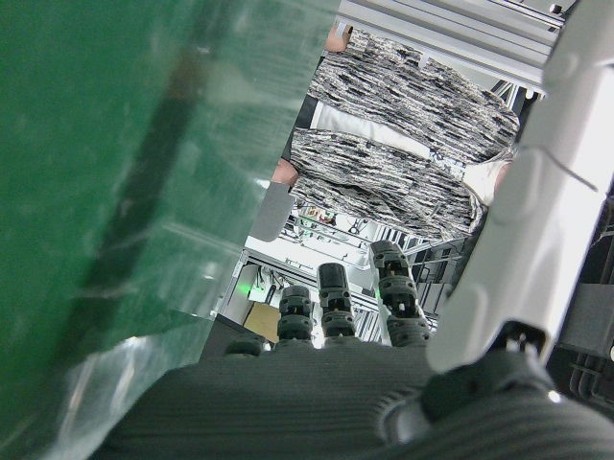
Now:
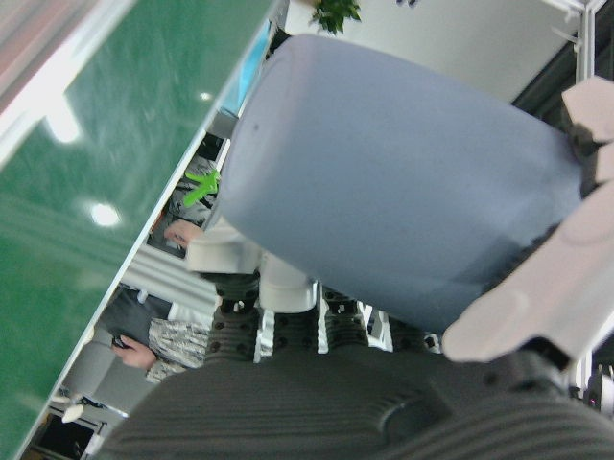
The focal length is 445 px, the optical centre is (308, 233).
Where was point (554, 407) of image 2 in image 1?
on the gripper
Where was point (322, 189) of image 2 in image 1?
out of view
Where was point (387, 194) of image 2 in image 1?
out of view
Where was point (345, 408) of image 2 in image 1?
on the gripper
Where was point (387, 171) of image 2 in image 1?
out of view
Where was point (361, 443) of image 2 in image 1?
on the gripper
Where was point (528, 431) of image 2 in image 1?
on the gripper
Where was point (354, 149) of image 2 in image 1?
out of view
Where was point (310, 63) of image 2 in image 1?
out of view
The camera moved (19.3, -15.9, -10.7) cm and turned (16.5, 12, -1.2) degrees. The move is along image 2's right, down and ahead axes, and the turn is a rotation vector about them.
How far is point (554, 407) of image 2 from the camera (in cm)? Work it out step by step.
Same point in image 1: it moves with the camera, so can't triangulate
Depth: about 7.1 cm
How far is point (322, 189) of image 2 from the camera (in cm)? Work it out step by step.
Same point in image 1: out of view, so can't triangulate
Depth: about 11.1 cm
